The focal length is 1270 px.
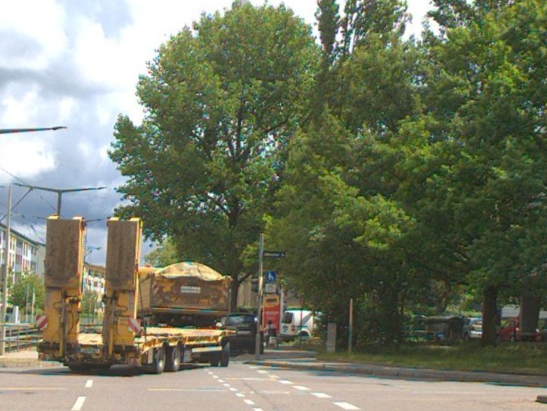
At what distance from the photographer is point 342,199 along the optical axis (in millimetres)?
42950

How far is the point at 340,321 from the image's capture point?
1883 inches

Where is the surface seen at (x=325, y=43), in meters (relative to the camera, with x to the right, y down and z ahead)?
(3.20, -9.47, 78.94)

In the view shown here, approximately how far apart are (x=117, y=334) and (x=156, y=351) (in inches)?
85.5

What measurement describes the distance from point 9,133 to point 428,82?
22.9 meters

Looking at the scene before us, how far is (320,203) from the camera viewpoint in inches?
1906

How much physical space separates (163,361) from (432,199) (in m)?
15.4

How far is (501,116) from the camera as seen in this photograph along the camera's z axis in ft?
120

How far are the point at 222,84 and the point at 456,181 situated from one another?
3978 centimetres

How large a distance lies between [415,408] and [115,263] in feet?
36.5

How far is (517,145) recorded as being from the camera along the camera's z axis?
35.4m

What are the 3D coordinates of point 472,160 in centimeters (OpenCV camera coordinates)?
(639, -135, 4108)

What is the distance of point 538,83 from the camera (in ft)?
138

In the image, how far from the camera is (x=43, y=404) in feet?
62.6

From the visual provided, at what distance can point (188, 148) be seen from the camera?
80147 millimetres

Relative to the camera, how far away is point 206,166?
80.2m

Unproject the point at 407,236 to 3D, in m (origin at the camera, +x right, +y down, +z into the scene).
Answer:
(4.37, 0.99, 41.54)
